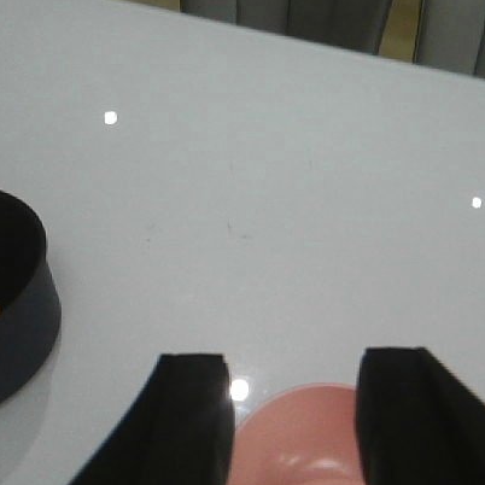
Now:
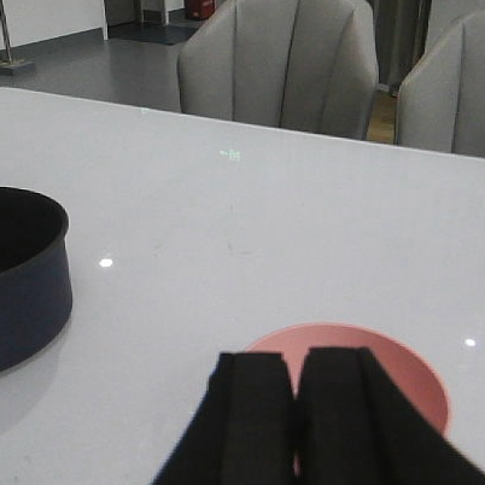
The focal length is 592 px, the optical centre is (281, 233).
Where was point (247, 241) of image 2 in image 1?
[248, 218]
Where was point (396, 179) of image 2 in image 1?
[414, 121]
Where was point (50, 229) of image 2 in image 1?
[29, 233]
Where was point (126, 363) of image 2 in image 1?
[119, 395]
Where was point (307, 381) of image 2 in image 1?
on the gripper
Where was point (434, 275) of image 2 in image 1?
[449, 266]
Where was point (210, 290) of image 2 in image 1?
[207, 290]
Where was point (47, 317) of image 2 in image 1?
[32, 349]
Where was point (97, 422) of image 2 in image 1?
hidden
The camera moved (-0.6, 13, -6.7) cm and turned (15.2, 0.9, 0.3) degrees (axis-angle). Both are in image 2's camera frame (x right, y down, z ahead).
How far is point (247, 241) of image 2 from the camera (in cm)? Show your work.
In image 1: (248, 218)
Lens distortion: small
With the camera's turn undone = (248, 218) rotated by (-15.2, -0.9, -0.3) degrees = (238, 378)
Disparity in y = 378 − 241 = 137 px
Pixels from centre = 378 − 233 = 145 px
Depth = (focal length × move down − pixels from centre × move ahead) ÷ disparity = (592 × 13 − 145 × (-6.7)) ÷ 137 = (7696 − (-971.5)) ÷ 137 = 8667.5 ÷ 137 = 63.3 cm
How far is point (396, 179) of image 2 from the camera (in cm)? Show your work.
In image 1: (414, 121)
Lens distortion: small
With the camera's turn undone = (414, 121) rotated by (-15.2, -0.9, -0.3) degrees = (402, 279)
Disparity in y = 279 − 179 = 100 px
Pixels from centre = 279 − 233 = 46 px
Depth = (focal length × move down − pixels from centre × move ahead) ÷ disparity = (592 × 13 − 46 × (-6.7)) ÷ 100 = (7696 − (-308.2)) ÷ 100 = 8004.2 ÷ 100 = 80.0 cm
